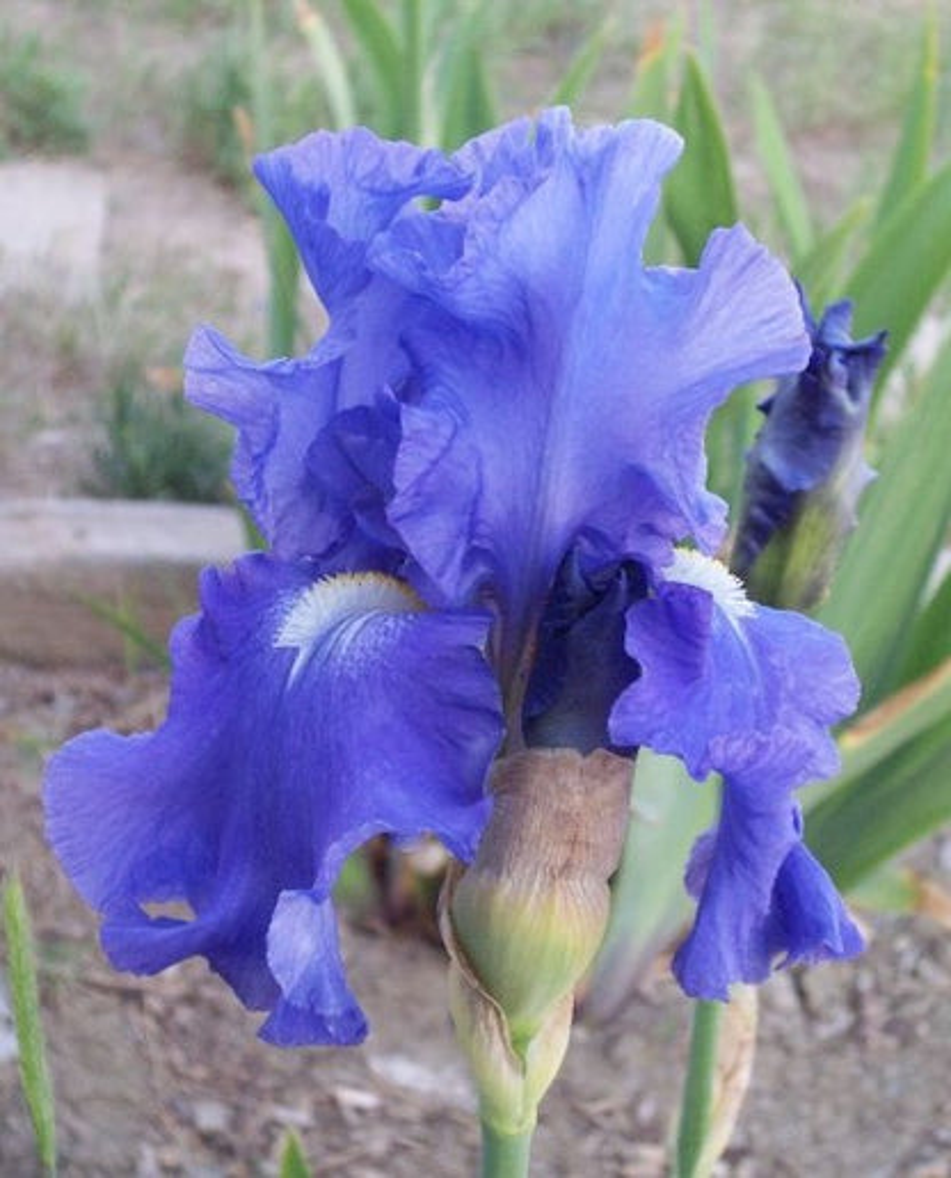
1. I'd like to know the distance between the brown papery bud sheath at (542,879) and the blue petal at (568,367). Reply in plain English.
That's roughly 0.08 metres.
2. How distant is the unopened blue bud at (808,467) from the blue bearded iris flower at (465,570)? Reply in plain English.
It's about 0.13 metres.
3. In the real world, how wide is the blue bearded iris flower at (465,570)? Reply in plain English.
Around 0.14 metres across.
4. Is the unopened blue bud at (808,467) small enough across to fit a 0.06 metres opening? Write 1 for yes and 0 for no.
1
